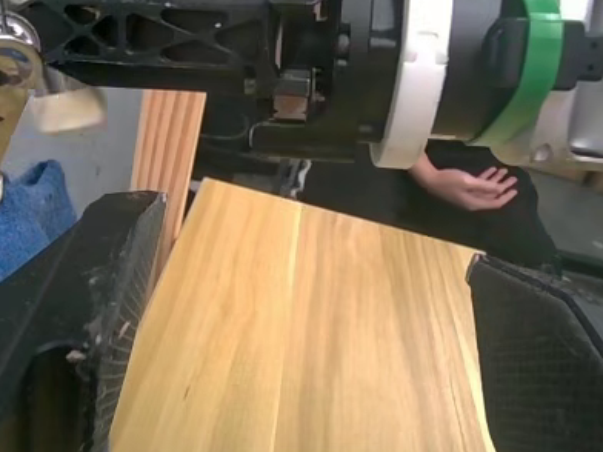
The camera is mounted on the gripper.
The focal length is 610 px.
I need to know: is point (246, 222) nearer the camera than point (546, 117) is?
=> No.
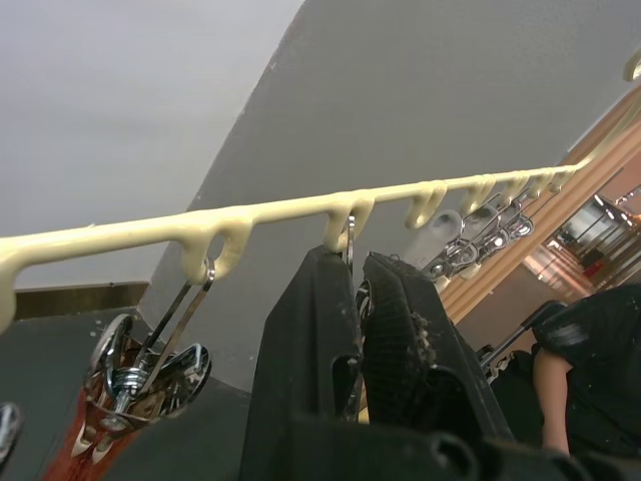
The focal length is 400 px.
I need to know: is point (128, 53) nearer the camera than point (620, 435) is?
=> Yes.
